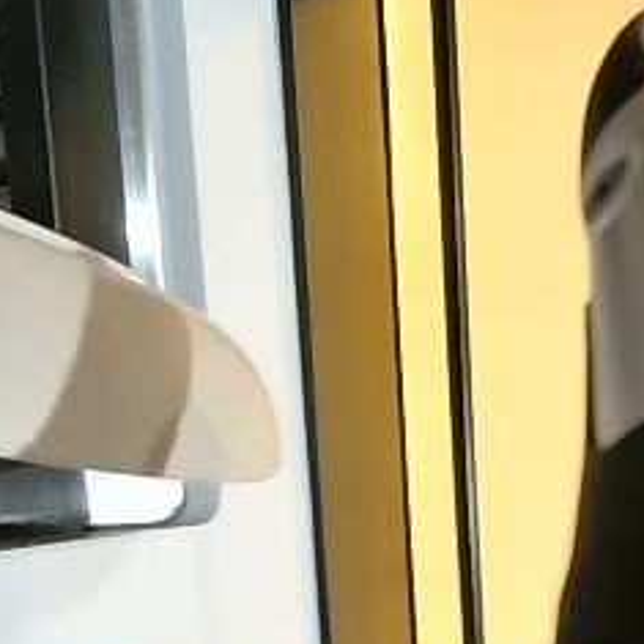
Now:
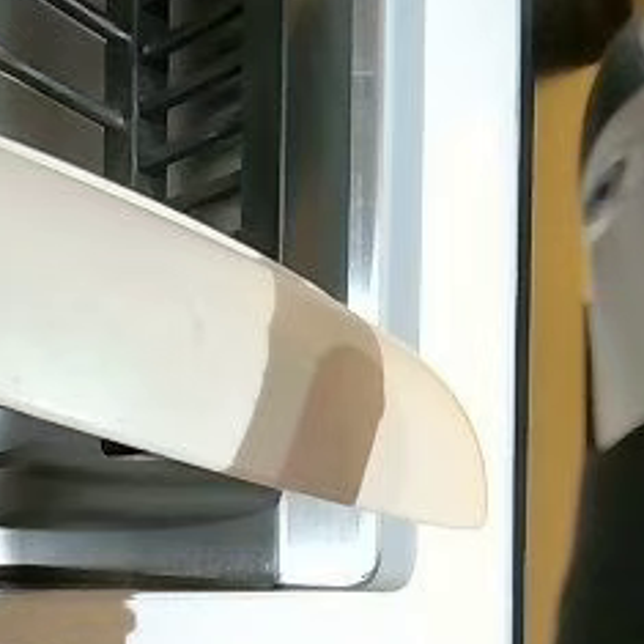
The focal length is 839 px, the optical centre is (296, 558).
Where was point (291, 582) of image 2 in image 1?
[101, 523]
